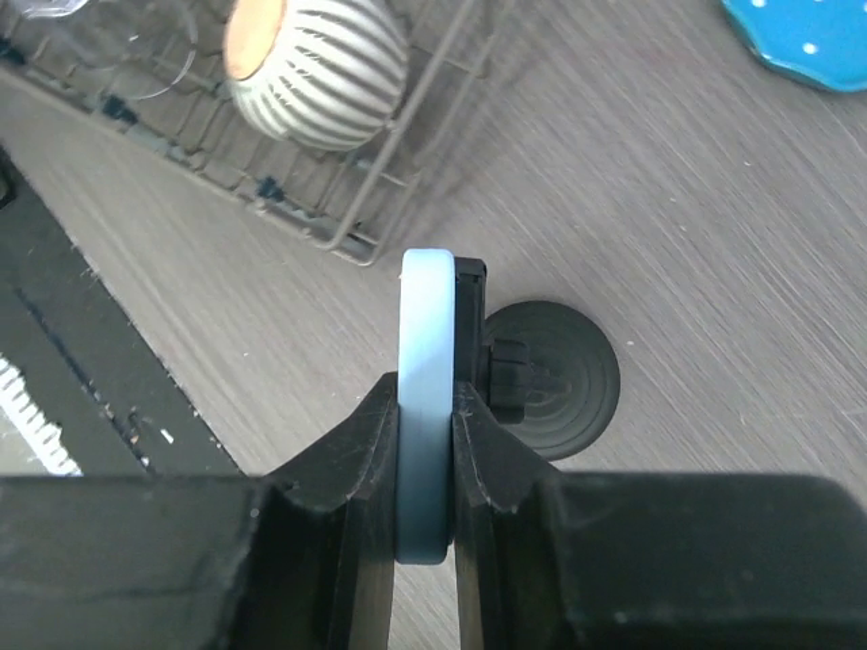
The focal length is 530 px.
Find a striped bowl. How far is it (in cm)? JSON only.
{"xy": [314, 67], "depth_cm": 26.4}
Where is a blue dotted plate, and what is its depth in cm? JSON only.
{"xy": [810, 41], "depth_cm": 36.3}
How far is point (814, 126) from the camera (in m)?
0.372
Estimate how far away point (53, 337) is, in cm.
41.9
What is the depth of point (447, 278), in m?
0.118
